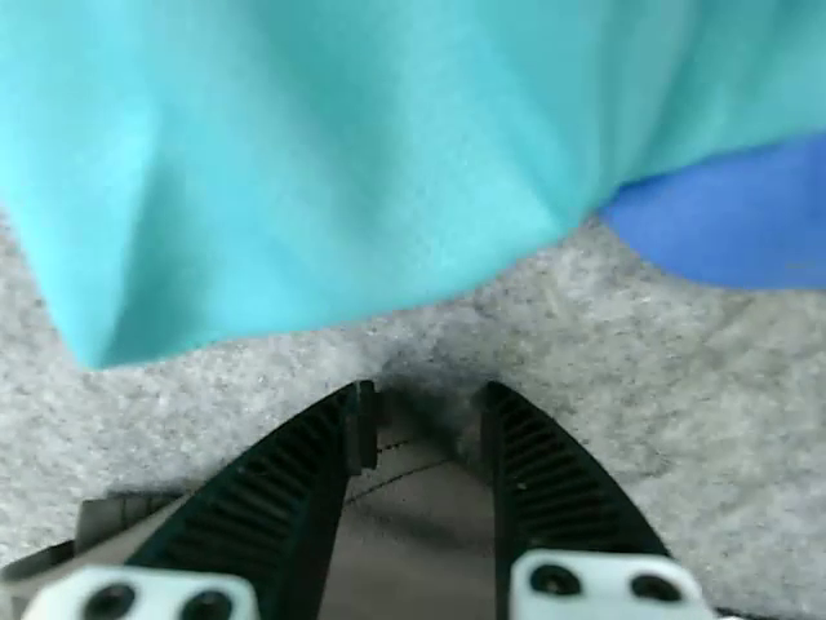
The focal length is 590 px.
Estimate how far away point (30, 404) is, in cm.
15.9
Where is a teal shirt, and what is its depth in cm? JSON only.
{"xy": [322, 155], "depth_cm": 9.4}
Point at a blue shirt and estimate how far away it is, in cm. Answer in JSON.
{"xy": [723, 220], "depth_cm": 9.7}
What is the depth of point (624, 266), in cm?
12.6
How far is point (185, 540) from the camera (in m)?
0.084
